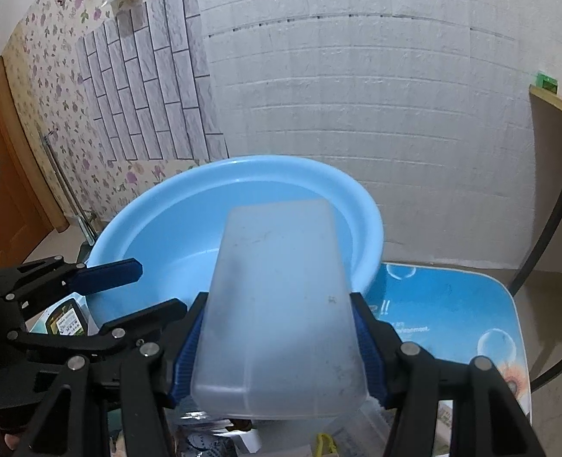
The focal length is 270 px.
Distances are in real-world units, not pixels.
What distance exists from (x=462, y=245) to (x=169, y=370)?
37.27 inches

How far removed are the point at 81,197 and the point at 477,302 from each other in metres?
1.800

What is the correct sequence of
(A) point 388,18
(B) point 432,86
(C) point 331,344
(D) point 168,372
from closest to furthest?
(D) point 168,372, (C) point 331,344, (A) point 388,18, (B) point 432,86

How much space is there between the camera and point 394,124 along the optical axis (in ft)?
1.969

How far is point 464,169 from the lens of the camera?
0.601m

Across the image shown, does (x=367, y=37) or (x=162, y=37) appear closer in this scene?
(x=367, y=37)

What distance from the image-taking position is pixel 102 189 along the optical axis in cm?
115.8

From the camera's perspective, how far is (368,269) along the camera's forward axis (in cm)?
15.5

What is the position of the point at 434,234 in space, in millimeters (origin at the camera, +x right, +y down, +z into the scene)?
(502, 20, 766)

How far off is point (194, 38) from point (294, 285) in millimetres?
776

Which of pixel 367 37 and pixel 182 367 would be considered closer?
pixel 182 367

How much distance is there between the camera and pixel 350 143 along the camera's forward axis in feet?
2.220

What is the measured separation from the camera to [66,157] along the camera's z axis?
1093mm

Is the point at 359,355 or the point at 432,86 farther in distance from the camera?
the point at 432,86

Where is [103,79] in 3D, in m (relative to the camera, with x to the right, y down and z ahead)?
(-0.686, -0.574, 0.730)

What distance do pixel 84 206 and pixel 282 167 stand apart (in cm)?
160.9

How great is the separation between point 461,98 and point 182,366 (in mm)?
732

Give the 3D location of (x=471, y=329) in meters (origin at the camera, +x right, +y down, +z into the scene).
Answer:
(0.184, 0.098, 0.194)

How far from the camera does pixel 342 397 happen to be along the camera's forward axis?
7.5 centimetres

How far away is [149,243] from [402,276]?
28.0 cm

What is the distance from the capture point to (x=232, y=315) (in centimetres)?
10.0

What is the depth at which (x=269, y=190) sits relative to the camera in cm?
30.9

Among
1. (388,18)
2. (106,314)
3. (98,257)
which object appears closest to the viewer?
(106,314)
